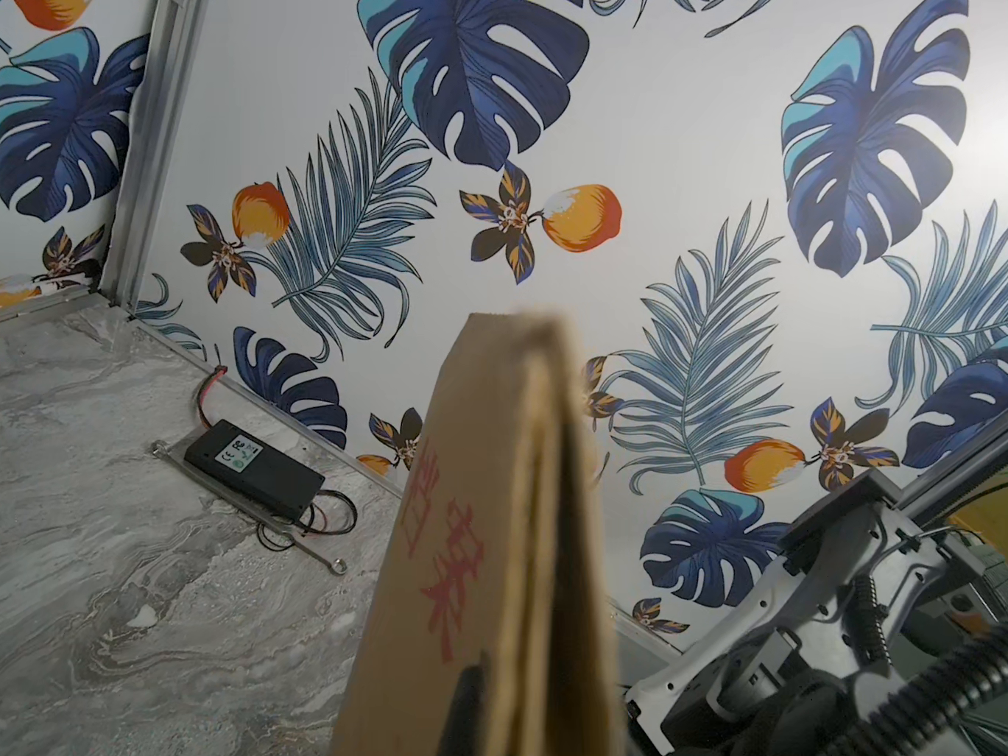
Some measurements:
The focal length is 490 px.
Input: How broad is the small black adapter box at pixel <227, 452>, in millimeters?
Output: approx. 64 mm
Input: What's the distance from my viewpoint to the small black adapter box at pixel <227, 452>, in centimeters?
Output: approx. 56.3 cm
